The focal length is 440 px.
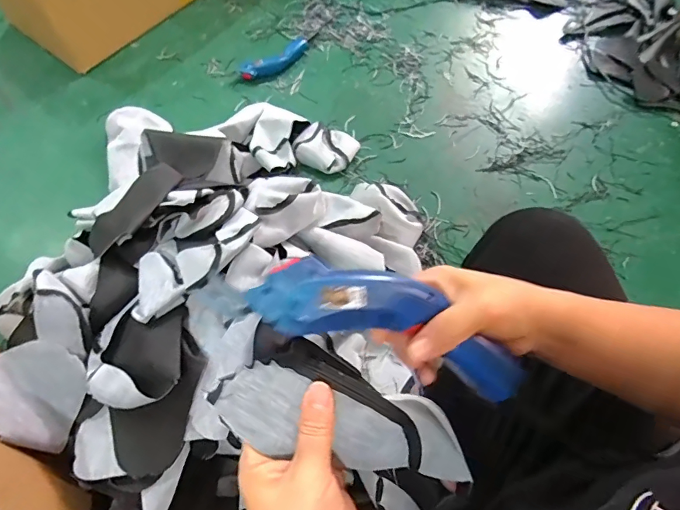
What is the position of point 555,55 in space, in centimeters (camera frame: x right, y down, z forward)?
(59.2, -54.5, 119.8)

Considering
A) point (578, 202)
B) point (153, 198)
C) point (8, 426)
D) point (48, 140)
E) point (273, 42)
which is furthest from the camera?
point (273, 42)

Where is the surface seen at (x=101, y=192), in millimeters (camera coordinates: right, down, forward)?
(-563, -148, 1032)

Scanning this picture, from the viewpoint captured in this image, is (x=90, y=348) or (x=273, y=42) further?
(x=273, y=42)

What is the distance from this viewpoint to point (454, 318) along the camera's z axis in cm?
29.9

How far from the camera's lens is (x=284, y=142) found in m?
1.01

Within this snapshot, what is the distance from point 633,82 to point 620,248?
517 millimetres

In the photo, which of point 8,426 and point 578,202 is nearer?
point 8,426

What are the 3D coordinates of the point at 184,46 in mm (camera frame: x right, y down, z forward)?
(-449, -600, 1259)

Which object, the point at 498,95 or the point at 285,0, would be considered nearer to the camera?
the point at 498,95

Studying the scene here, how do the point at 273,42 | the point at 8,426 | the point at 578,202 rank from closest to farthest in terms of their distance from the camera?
the point at 8,426
the point at 578,202
the point at 273,42

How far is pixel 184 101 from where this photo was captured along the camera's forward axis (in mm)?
1140

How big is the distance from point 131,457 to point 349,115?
2.900ft

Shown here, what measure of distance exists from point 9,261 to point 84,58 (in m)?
0.57

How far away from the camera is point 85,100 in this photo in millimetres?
1157

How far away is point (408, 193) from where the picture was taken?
39.07 inches

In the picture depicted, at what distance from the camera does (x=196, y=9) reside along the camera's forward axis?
4.331 feet

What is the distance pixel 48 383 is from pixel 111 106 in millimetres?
804

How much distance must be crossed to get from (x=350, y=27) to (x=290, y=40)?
0.592ft

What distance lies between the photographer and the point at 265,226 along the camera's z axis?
2.401 ft

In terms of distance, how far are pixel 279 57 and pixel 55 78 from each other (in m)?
0.62

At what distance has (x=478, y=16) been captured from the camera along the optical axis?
1297mm

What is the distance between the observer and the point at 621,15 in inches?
50.52
